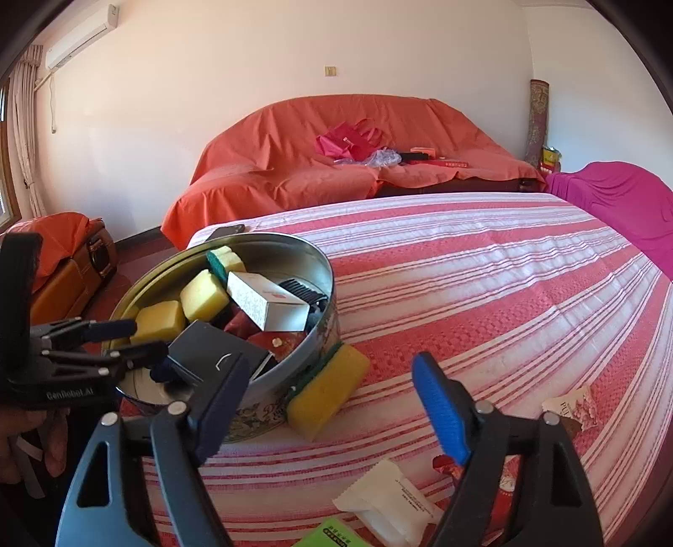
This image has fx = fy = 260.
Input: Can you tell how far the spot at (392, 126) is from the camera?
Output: approx. 143 centimeters
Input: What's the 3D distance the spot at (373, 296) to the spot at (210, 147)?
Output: approx. 151 centimeters
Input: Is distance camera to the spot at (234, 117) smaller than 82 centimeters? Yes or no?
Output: no
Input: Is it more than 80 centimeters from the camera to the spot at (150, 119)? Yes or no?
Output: yes
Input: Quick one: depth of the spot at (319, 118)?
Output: approx. 135 centimeters
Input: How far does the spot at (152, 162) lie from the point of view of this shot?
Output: approx. 143 centimeters
